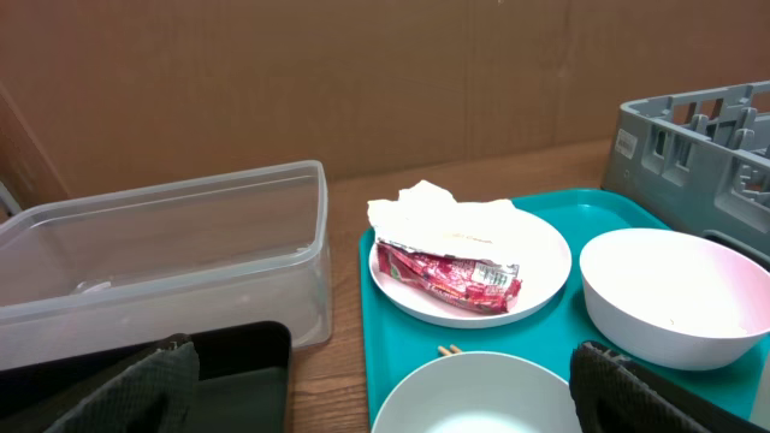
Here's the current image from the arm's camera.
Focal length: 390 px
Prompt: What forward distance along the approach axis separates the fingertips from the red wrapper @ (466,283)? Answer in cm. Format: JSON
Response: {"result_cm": 20.3}

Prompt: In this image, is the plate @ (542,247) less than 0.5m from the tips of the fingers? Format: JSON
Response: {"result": true}

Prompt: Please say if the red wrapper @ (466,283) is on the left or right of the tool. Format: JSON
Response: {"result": "right"}

